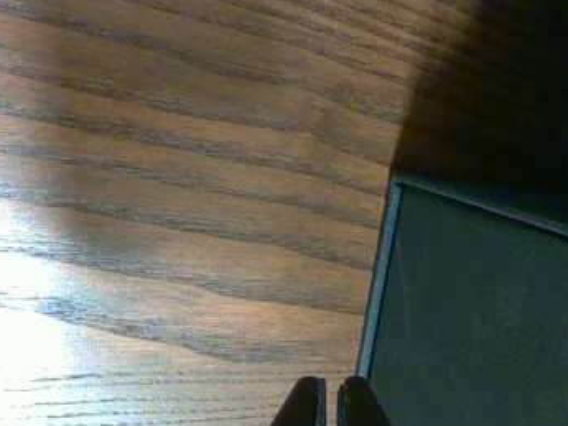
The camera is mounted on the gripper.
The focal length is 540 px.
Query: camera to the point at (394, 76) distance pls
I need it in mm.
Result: Looks like 156 millimetres.
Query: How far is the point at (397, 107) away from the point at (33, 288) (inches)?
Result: Approximately 4.4 inches.
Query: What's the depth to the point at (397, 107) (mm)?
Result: 159 millimetres.
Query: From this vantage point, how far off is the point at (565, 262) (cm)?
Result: Approximately 11.0 centimetres.
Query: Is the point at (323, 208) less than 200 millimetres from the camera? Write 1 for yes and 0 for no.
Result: 1
